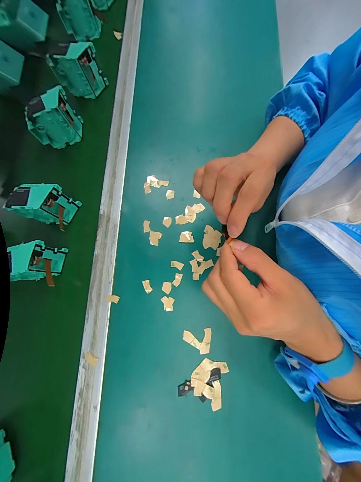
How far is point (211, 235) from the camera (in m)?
0.320
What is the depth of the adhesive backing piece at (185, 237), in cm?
32.2
